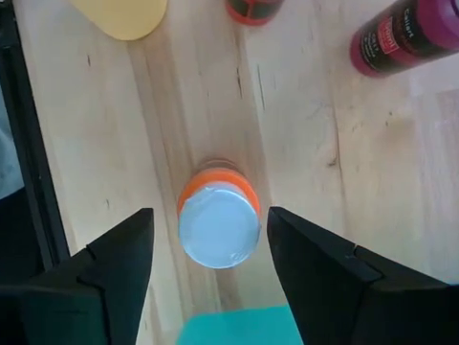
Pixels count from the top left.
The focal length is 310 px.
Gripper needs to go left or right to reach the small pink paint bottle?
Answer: Right
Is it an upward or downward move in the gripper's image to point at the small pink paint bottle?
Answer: Up
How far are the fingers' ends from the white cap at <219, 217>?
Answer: 0.004 metres
